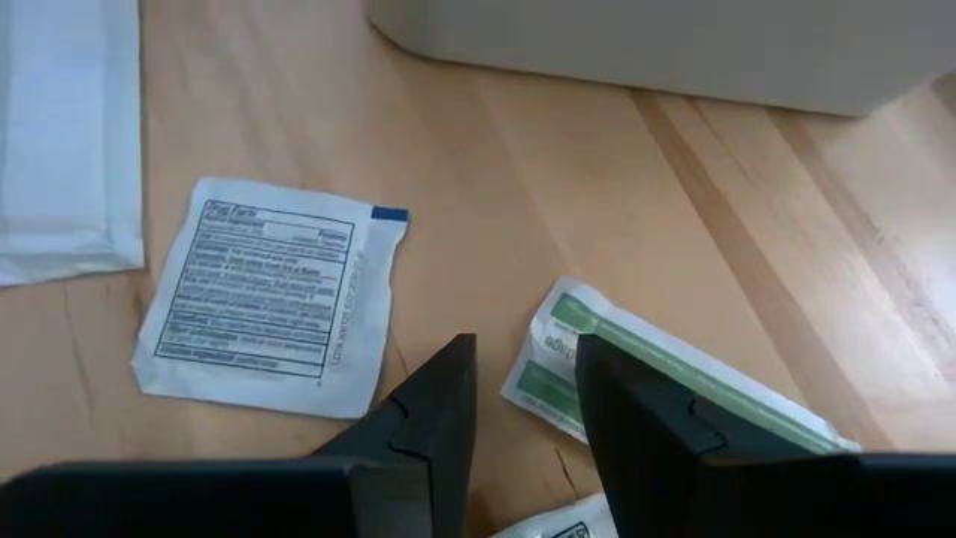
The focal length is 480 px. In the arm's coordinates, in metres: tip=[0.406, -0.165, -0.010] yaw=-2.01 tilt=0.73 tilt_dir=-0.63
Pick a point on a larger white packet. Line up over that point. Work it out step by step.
Larger white packet: pixel (67, 135)
Where the gripper would land: (535, 350)
Gap right in the picture ≈ -0.102 m
Gap up in the picture ≈ 0.041 m
Picture right, in the arm's axes = (cos(yaw), sin(yaw)) = (cos(-2.01), sin(-2.01)) = (-0.425, -0.905)
Picture up, in the arm's axes = (-sin(yaw), cos(yaw)) = (0.905, -0.425)
Move = gap right · picture right + gap up · picture up = -0.102 · (-0.425, -0.905) + 0.041 · (0.905, -0.425) = (0.080, 0.075) m
Goal = tip + move = (0.406, -0.165) + (0.080, 0.075) = (0.486, -0.090) m
Length of the move = √(0.080² + 0.075²) = 0.110 m
Lined up to begin with (within 0.02 m)? 0.110 ≥ 0.02, so no
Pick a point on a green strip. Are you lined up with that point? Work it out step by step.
Green strip: pixel (689, 369)
Where the gripper would land: (535, 350)
Gap right in the picture ≈ 0.038 m
Gap up in the picture ≈ -0.003 m
Picture right, in the arm's axes = (cos(yaw), sin(yaw)) = (cos(-2.01), sin(-2.01)) = (-0.425, -0.905)
Picture up, in the arm's axes = (-sin(yaw), cos(yaw)) = (0.905, -0.425)
Move = gap right · picture right + gap up · picture up = 0.038 · (-0.425, -0.905) + (-0.003) · (0.905, -0.425) = (-0.019, -0.033) m
Goal = tip + move = (0.406, -0.165) + (-0.019, -0.033) = (0.387, -0.198) m
Length of the move = √((-0.019)² + (-0.033)²) = 0.038 m
Lined up (within 0.02 m)? 0.038 ≥ 0.02, so no
